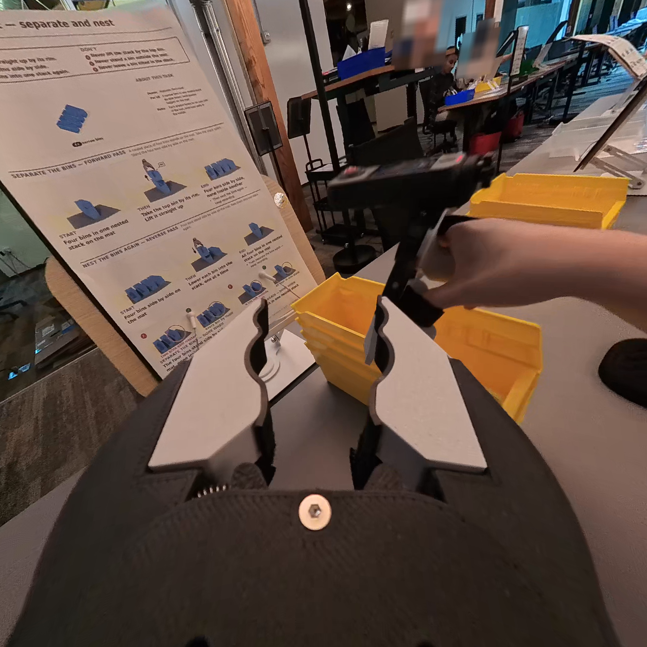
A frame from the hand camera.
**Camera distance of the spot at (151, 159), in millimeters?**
Approx. 353mm.

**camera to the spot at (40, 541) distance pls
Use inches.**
Approx. 15.7in.

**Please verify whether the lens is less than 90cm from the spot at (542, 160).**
Nope.

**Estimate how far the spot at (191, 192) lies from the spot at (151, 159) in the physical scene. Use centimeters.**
Approx. 5.6cm.

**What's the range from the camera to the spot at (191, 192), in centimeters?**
Approx. 37.8cm.

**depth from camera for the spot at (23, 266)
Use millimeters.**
Approx. 4757mm.

